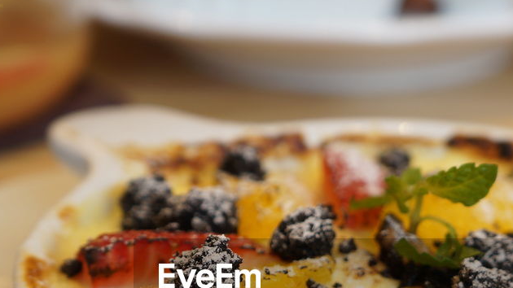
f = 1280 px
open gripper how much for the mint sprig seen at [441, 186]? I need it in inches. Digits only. 0.9
